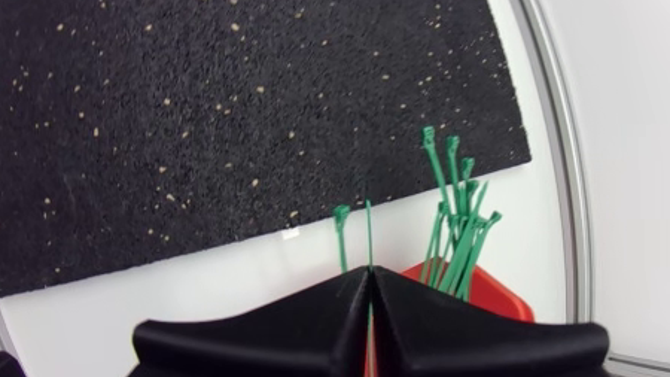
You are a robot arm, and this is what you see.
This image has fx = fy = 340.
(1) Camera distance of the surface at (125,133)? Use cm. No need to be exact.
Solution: approximately 21 cm
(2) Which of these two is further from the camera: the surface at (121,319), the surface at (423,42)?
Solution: the surface at (423,42)
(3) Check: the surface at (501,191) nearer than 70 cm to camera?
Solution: yep
